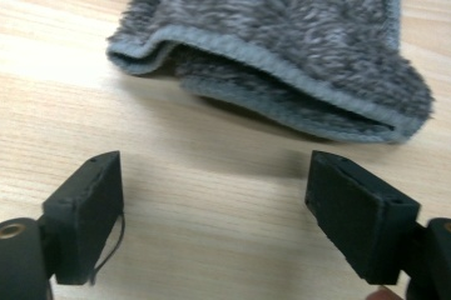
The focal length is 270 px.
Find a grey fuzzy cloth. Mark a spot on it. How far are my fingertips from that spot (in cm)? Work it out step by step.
Where the fingertips would meet: pixel (212, 165), depth ≈ 11.2 cm
Grey fuzzy cloth: pixel (302, 56), depth ≈ 8.2 cm
Forward = object depth - fingertip depth = 8.2 - 11.2 = -3.0 cm
Right of the fingertips ≈ 2.5 cm
Down from the fingertips ≈ -3.5 cm
Distance = √(forward² + right² + down²) = √((-3.0)² + 2.5² + (-3.5)²) = 5.2 cm
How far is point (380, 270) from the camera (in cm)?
6.4
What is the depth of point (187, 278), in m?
0.098
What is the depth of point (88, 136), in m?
0.113
